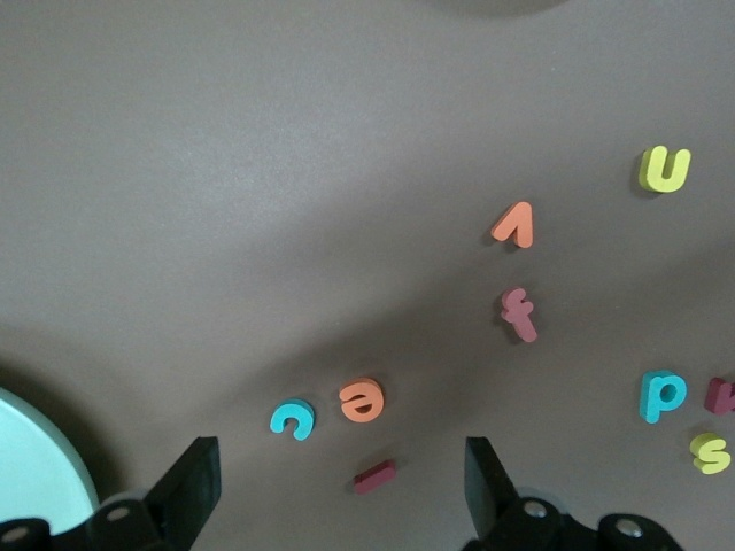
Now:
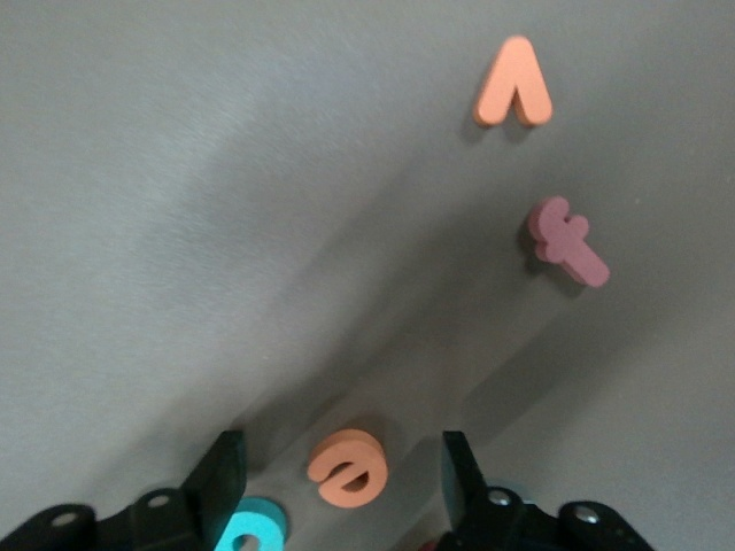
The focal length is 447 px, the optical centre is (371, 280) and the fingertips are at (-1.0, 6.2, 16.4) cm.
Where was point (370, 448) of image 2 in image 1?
[378, 391]
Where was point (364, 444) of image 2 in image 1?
[375, 388]
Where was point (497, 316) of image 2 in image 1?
[470, 342]
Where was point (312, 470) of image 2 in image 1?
[342, 393]
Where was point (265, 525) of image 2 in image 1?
[304, 415]
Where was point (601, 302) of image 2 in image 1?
[529, 351]
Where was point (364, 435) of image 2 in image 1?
[375, 383]
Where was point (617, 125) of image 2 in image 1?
[565, 260]
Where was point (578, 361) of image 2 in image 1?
[507, 380]
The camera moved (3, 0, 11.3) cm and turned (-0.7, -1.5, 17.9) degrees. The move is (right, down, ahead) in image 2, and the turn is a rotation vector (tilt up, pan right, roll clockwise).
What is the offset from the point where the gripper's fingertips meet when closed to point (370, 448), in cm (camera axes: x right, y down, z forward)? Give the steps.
Match in image 1: (378, 391)
Lens distortion: small
Without the rotation = (378, 391) rotated by (0.7, 1.5, -17.9) degrees = (422, 376)
Disparity in y = 376 - 448 = -72 px
Pixels from centre = 376 - 280 = 96 px
Depth = (focal length * move down - pixels from centre * move ahead) / disparity = (447 * 0 - 96 * 11.3) / (-72) = (0 - 1084.8) / (-72) = -1084.8 / (-72) = 15.1 cm
Right of the camera = (x - centre x) * depth / focal length = (370 - 371) * 15.1 / 447 = 0.0 cm
Down from the camera = (y - centre y) * depth / focal length = (448 - 280) * 15.1 / 447 = 5.7 cm
Offset = (right, down, depth) - fingertips = (0.0, 5.7, 15.1) - (-1.0, 6.2, 16.4) = (1.0, -0.5, -1.3) cm
Between the fingers? yes
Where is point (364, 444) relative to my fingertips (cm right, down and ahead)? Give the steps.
Match in image 1: (375, 388)
Lens distortion: small
Without the rotation = (375, 388) rotated by (0.7, 1.5, -17.9) degrees = (419, 374)
Disparity in y = 374 - 444 = -70 px
Pixels from centre = 374 - 280 = 94 px
Depth = (focal length * move down - pixels from centre * move ahead) / disparity = (447 * 0 - 94 * 11.3) / (-70) = (0 - 1062.2) / (-70) = -1062.2 / (-70) = 15.2 cm
Right of the camera = (x - centre x) * depth / focal length = (364 - 371) * 15.2 / 447 = -0.2 cm
Down from the camera = (y - centre y) * depth / focal length = (444 - 280) * 15.2 / 447 = 5.6 cm
Offset = (right, down, depth) - fingertips = (-0.2, 5.6, 15.2) - (-1.0, 6.2, 16.4) = (0.8, -0.6, -1.2) cm
Between the fingers? yes
